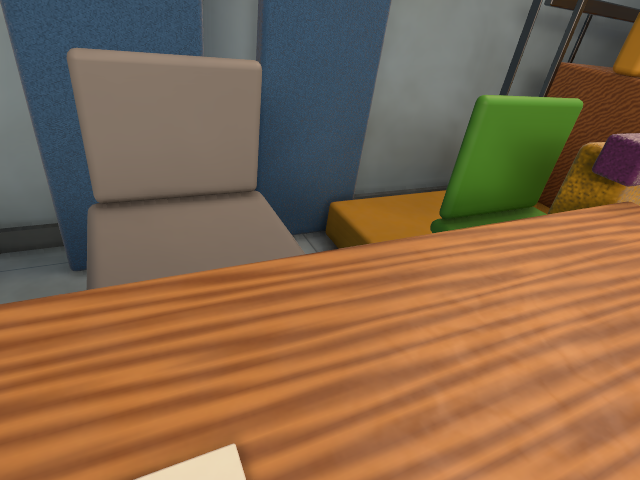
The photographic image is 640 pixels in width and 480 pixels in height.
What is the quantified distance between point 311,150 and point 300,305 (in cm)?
131.8

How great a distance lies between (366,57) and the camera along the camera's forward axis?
150.8 cm

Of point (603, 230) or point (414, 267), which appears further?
point (603, 230)

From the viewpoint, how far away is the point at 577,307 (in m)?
0.435

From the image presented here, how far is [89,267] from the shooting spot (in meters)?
0.744

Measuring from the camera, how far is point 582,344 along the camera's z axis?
0.384 meters

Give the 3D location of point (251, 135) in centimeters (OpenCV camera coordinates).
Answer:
(-17.4, -26.6, 98.8)

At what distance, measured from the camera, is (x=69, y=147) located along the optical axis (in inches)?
47.06

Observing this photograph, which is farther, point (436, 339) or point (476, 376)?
point (436, 339)

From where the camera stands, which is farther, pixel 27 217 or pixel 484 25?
pixel 484 25

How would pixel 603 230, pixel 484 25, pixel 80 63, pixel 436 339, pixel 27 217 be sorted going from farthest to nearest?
pixel 484 25 → pixel 27 217 → pixel 80 63 → pixel 603 230 → pixel 436 339

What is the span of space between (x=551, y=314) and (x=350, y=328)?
0.228 meters

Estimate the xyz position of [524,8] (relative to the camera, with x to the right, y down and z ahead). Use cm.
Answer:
(102.4, -115.9, 194.2)

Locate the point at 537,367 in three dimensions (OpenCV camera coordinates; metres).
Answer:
(0.196, 0.115, 0.350)

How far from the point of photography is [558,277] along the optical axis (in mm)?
483

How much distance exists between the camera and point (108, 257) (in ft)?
2.508

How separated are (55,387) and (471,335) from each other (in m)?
0.347

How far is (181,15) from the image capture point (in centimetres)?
114.1

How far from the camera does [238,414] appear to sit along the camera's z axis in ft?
0.899

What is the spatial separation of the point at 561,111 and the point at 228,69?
34.59 inches

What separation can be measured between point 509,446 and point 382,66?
1768mm

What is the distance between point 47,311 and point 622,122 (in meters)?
2.150

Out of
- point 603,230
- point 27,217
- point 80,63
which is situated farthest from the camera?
point 27,217
